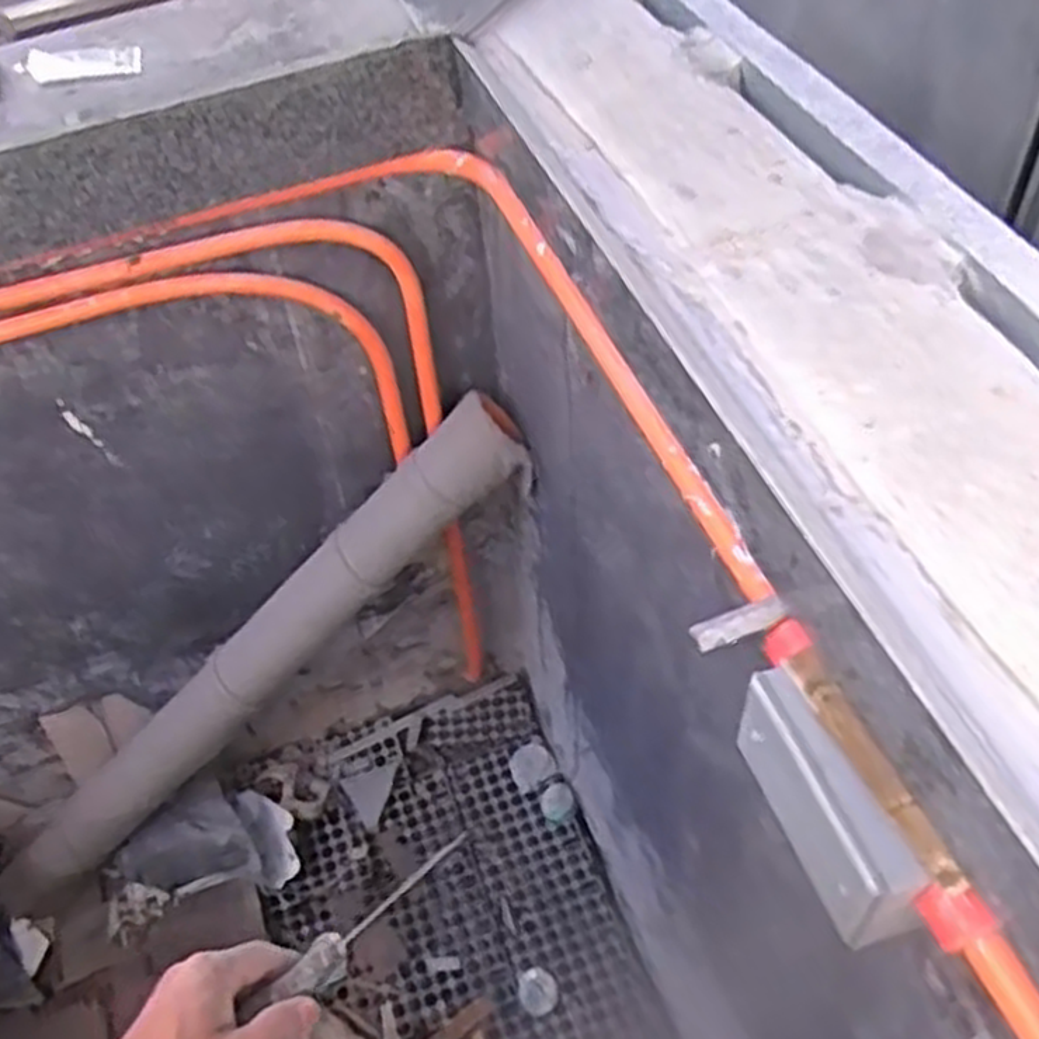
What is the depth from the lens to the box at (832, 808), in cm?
50.4
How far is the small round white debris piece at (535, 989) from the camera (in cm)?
138.4
